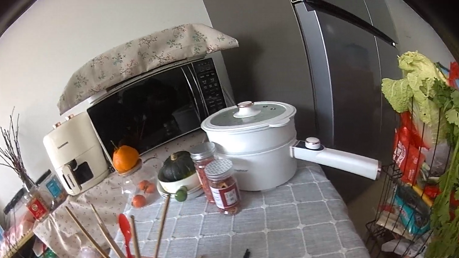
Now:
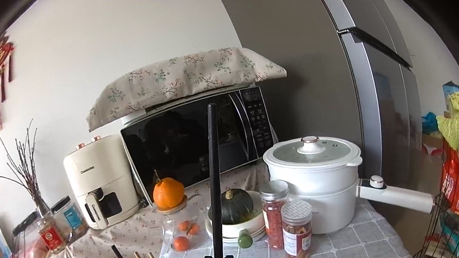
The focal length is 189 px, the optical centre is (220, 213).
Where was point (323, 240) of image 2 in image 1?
[258, 197]
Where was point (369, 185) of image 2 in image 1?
[304, 146]
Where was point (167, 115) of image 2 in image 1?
[126, 91]
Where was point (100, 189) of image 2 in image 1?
[74, 160]
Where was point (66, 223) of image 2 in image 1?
[49, 193]
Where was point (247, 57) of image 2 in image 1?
[200, 32]
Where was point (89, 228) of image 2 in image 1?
[68, 195]
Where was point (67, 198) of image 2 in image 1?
[49, 171]
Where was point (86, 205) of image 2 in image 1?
[63, 175]
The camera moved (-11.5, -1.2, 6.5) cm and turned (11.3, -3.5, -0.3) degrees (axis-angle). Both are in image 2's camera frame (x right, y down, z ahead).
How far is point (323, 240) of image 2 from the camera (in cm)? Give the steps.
Match in image 1: (258, 197)
Lens distortion: too large to triangulate
Depth by eye ≈ 37.1 cm
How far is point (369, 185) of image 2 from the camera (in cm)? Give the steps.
Match in image 1: (304, 146)
Lens distortion: too large to triangulate
Depth by eye ≈ 31.1 cm
